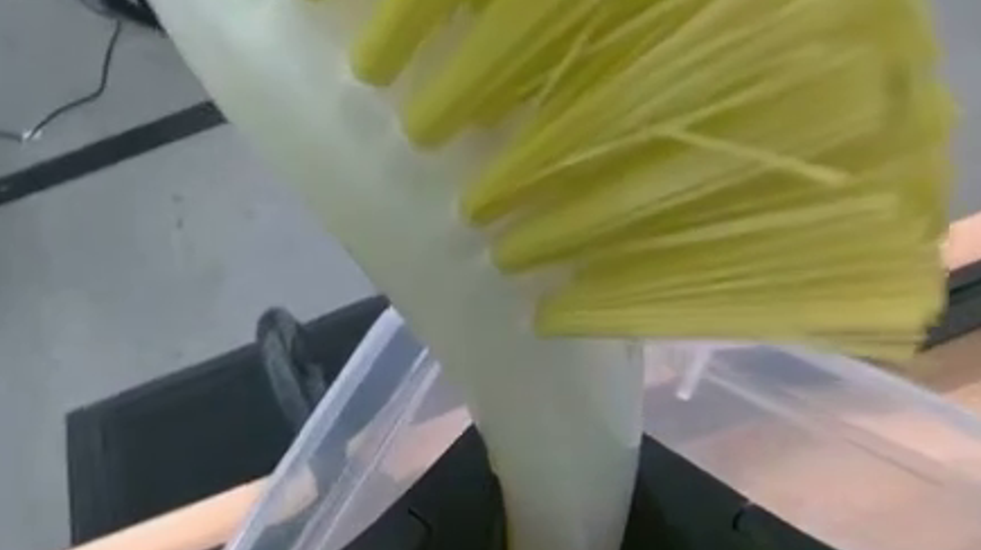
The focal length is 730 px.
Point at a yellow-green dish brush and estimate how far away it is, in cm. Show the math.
Pixel: (598, 113)
Endpoints: (387, 297), (924, 24)
Size in the image = √((924 − 387)² + (297 − 24)²) = 602 px
Actual size ≈ 4.9 cm
Distance = focal length × actual size / size in the image = 730 × 4.9 / 602 = 5.9 cm
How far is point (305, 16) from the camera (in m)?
0.064
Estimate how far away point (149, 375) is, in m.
1.220
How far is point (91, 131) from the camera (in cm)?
143.9
